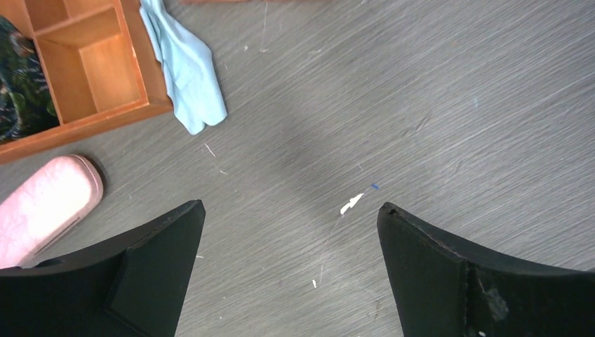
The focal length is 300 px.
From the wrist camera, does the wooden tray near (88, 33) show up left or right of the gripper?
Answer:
left
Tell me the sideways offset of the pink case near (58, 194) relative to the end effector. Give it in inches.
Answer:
left by 9.0
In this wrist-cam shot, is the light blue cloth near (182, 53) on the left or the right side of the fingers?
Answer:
left
